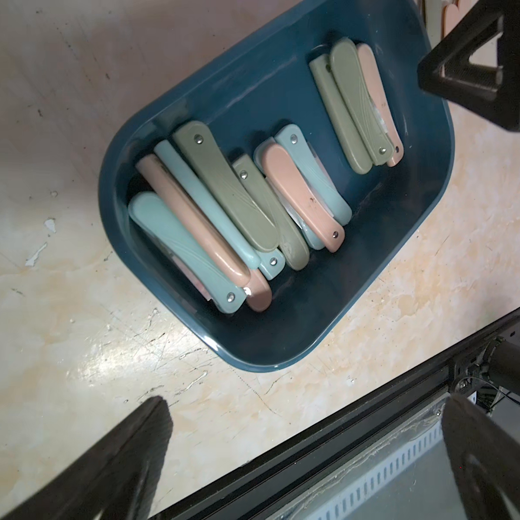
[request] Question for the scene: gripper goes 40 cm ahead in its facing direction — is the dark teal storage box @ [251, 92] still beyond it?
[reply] no
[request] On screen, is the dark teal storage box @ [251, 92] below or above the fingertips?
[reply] above
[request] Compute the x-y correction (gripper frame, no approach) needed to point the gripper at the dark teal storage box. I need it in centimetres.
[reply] left: 3.6, up: 9.0
